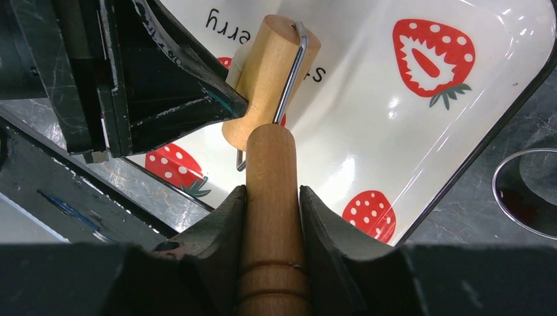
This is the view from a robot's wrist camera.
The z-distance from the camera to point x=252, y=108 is 195 millimetres.
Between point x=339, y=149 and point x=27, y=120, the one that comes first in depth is point x=339, y=149.
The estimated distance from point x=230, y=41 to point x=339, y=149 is 128 millimetres.
